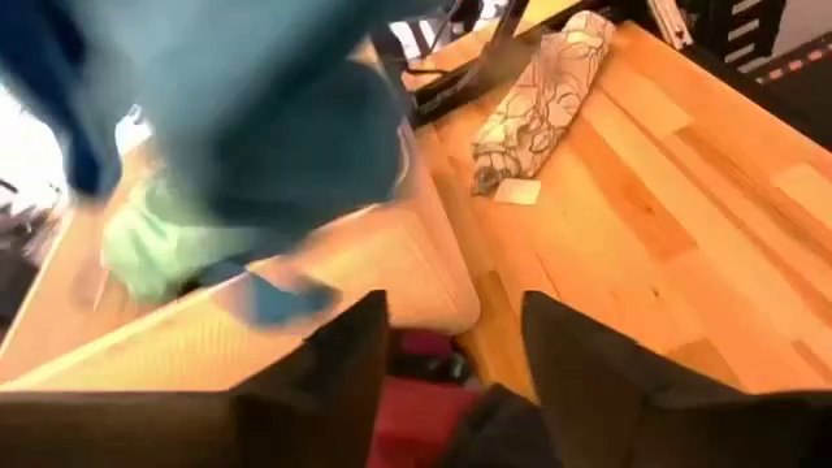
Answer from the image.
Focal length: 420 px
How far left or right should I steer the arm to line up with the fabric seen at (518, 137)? right by 10.3 cm
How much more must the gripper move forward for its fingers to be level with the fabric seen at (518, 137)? 40.7 cm
